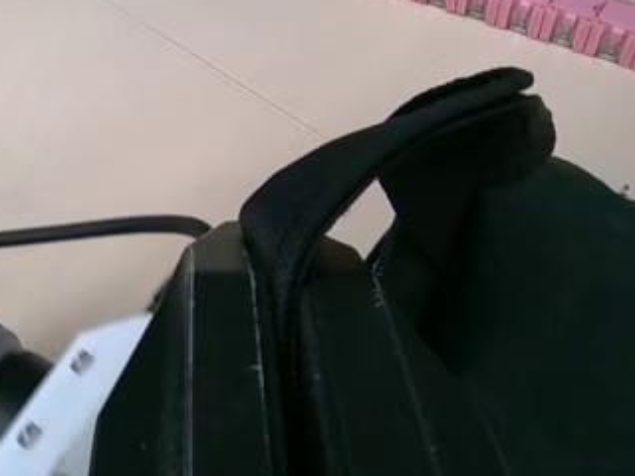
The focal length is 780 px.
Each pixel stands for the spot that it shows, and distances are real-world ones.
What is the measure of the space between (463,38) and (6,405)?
325 mm

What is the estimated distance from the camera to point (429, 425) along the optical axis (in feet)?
0.213

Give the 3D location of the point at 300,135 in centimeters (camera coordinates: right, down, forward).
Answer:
(-0.9, -5.2, 39.8)

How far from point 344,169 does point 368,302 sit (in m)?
0.021

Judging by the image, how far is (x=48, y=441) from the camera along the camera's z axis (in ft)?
0.590

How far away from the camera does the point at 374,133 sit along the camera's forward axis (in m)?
0.098

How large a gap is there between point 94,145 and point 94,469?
355 mm

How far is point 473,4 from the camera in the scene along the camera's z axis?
0.457m

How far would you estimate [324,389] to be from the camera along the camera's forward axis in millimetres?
65

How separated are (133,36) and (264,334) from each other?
0.419 meters

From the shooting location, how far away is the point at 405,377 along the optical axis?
0.068 metres

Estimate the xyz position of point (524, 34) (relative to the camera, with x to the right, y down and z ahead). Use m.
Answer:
(0.113, -0.112, 0.444)

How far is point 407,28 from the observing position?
451 mm

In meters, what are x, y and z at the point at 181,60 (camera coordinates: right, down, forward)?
(-0.078, -0.102, 0.437)

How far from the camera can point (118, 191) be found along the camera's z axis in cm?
37.4

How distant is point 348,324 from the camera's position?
0.071m
